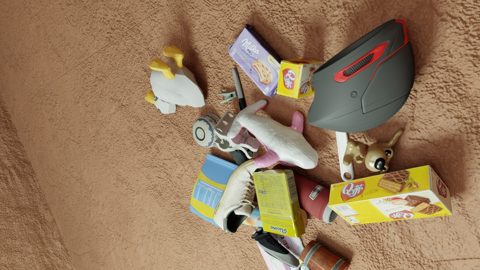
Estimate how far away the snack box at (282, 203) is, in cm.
91.3
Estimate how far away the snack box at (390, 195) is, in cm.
76.9
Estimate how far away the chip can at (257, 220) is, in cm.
103.1
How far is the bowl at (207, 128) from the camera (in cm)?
113.9
